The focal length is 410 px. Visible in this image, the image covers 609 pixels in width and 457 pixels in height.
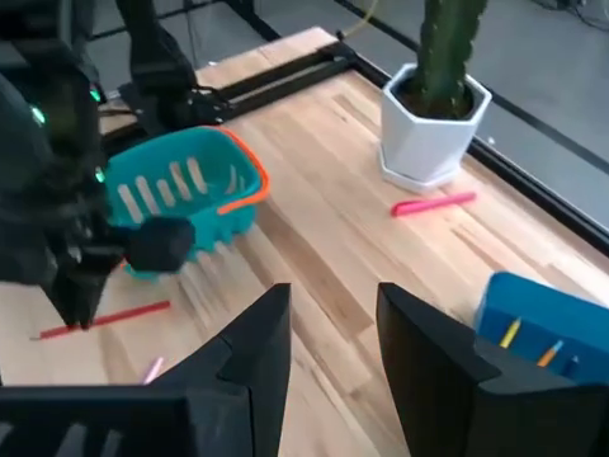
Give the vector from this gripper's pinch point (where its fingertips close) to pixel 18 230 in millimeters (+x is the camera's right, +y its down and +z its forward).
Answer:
(-200, -17, 160)

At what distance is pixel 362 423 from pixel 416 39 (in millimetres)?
2524

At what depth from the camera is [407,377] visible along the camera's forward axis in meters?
0.084

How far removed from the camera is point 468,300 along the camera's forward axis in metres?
0.525

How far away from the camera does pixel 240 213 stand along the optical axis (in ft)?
1.751

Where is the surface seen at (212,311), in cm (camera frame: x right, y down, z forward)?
(-11.7, 10.6, 52.2)

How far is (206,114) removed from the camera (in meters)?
0.709

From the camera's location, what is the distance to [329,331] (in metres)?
0.504

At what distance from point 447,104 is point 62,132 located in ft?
1.542

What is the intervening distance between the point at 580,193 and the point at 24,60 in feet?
6.701

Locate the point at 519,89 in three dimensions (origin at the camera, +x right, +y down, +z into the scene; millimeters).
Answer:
(1160, -751, 2220)

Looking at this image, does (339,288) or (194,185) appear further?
(194,185)

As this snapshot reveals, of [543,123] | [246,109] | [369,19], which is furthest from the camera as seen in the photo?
[369,19]

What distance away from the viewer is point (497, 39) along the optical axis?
2.535 metres

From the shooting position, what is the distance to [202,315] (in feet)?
1.707

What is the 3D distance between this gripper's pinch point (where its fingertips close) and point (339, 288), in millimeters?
436

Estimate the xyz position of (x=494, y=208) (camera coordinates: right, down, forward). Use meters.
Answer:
(0.282, -0.029, 0.614)

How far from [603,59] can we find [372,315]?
2723 mm

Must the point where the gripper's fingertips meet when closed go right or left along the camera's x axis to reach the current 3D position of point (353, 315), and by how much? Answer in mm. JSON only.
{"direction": "right", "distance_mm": 51}

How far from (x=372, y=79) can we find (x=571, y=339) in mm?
568

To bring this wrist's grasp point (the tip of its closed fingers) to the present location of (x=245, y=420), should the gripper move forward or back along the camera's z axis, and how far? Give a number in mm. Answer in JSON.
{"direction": "back", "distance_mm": 57}

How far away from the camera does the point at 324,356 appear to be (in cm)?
48.6

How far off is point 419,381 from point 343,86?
2.603ft

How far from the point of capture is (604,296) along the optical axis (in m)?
0.522

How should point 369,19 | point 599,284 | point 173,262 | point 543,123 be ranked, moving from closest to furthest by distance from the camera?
1. point 173,262
2. point 599,284
3. point 543,123
4. point 369,19

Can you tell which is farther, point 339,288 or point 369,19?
point 369,19

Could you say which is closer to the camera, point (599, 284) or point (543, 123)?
point (599, 284)
